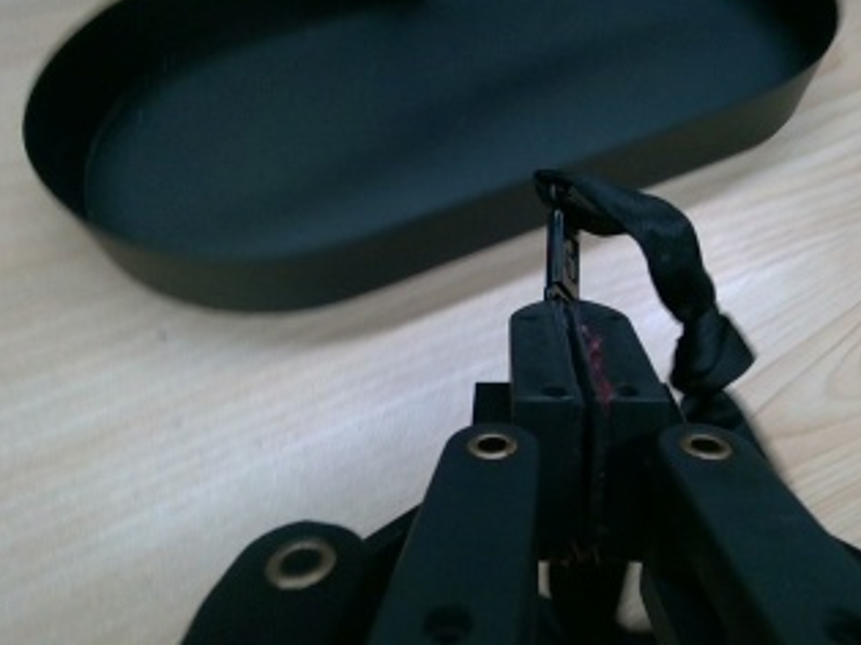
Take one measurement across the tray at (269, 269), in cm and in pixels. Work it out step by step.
True span ≈ 24.0 cm
Edges: (25, 150), (747, 150)
Span in the image = 747 − 25 = 722 px
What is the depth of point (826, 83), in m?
0.247
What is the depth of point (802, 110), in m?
0.239
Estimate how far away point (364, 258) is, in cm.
17.2
